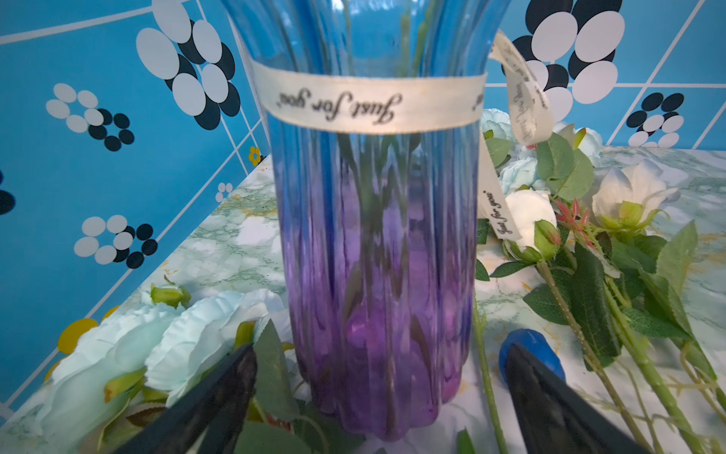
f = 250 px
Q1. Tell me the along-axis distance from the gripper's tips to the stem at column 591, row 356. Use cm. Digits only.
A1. 4.9

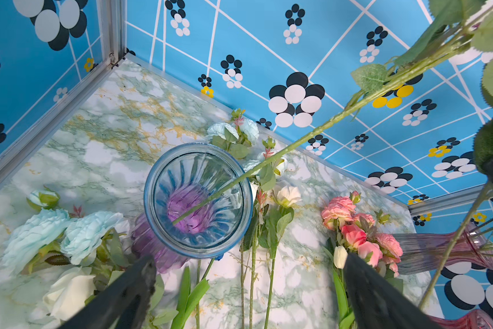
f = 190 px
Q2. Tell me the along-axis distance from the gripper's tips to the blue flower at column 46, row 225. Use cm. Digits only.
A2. 11.1

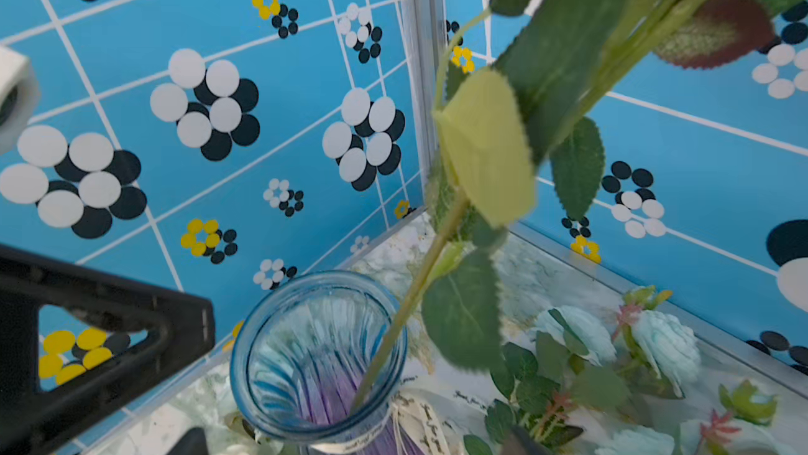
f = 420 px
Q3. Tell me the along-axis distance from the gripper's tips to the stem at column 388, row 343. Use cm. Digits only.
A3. 9.5

